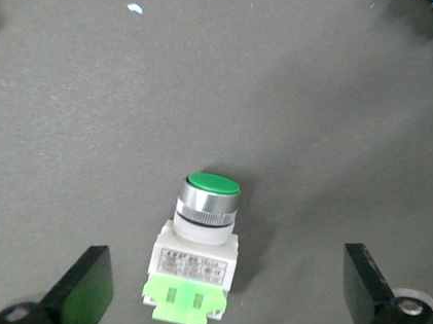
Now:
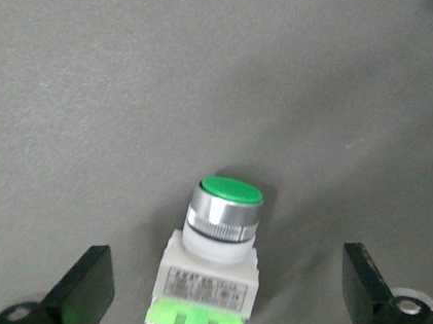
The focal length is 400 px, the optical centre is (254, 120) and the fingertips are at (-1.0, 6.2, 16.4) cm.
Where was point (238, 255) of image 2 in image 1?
[220, 237]
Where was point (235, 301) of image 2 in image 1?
[217, 276]
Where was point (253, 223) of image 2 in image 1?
[232, 211]
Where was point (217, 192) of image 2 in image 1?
[201, 185]
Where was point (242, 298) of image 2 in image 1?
[222, 274]
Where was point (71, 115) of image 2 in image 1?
[78, 123]
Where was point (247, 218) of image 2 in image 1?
[226, 206]
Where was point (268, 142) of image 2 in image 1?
[246, 143]
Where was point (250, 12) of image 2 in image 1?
[227, 34]
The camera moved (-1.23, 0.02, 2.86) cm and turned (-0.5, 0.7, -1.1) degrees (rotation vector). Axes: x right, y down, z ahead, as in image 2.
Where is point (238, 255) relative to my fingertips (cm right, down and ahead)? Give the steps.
Match in image 1: (220, 237)
Lens distortion: small
Corrected for the turn = (220, 237) rotated by (0.5, -0.7, 1.1) degrees = (213, 233)
Disparity in x = 213 − 238 = -25 px
Pixels from centre = 213 − 254 = -41 px
Depth = (focal length × move right − pixels from centre × move ahead) / disparity = (400 × (-1.23) − (-41) × 2.86) / (-25) = (-492 − (-117.26)) / (-25) = -374.74 / (-25) = 15.0 cm
Right of the camera = (x − centre x) × depth / focal length = (238 − 254) × 15.0 / 400 = -0.6 cm
Down from the camera = (y − centre y) × depth / focal length = (255 − 120) × 15.0 / 400 = 5.1 cm
Offset = (right, down, depth) − fingertips = (-0.6, 5.1, 15.0) − (-1.0, 6.2, 16.4) = (0.4, -1.1, -1.4) cm
Between the fingers? maybe
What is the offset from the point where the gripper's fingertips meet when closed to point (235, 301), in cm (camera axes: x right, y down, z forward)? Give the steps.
Match in image 1: (217, 276)
Lens distortion: small
Corrected for the turn = (217, 276) rotated by (0.5, -0.7, 1.1) degrees = (209, 271)
Disparity in y = 271 − 301 = -30 px
Pixels from centre = 271 − 120 = 151 px
Depth = (focal length × move down − pixels from centre × move ahead) / disparity = (400 × 0.02 − 151 × 2.86) / (-30) = (8 − 431.86) / (-30) = -423.86 / (-30) = 14.1 cm
Right of the camera = (x − centre x) × depth / focal length = (235 − 254) × 14.1 / 400 = -0.7 cm
Down from the camera = (y − centre y) × depth / focal length = (301 − 120) × 14.1 / 400 = 6.4 cm
Offset = (right, down, depth) − fingertips = (-0.7, 6.4, 14.1) − (-1.0, 6.2, 16.4) = (0.3, 0.2, -2.3) cm
Between the fingers? yes
